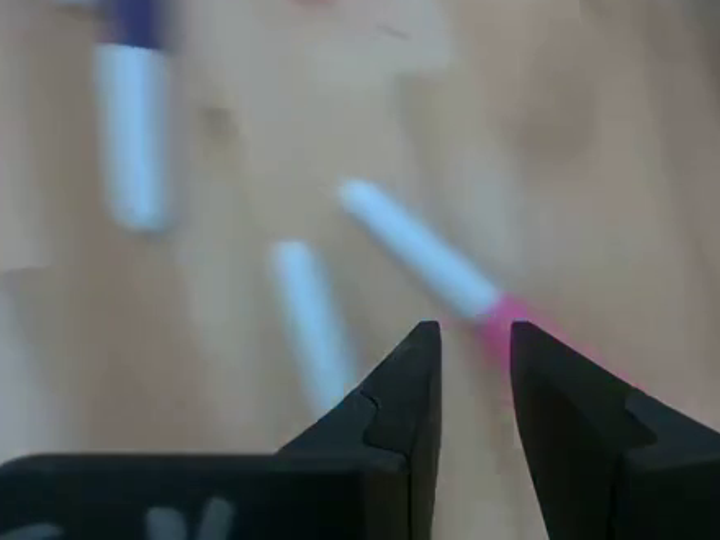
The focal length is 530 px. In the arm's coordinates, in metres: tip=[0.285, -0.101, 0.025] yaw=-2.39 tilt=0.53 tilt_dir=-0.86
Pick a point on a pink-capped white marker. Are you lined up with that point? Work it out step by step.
Pink-capped white marker: pixel (431, 262)
Going straight down, the gripper lands at: (459, 338)
Gap right in the image ≈ -0.008 m
Gap up in the image ≈ 0.021 m
Image right, in the arm's axes = (cos(yaw), sin(yaw)) = (cos(-2.39), sin(-2.39)) = (-0.731, -0.683)
Image up, in the arm's axes = (-sin(yaw), cos(yaw)) = (0.683, -0.731)
Move = gap right × image right + gap up × image up = -0.008 × (-0.731, -0.683) + 0.021 × (0.683, -0.731) = (0.020, -0.010) m
New position = tip + move = (0.285, -0.101) + (0.020, -0.010) = (0.305, -0.111) m
Distance to move = √(0.020² + (-0.010)²) = 0.022 m
Lined up (within 0.02 m)? 0.022 ≥ 0.02, so no
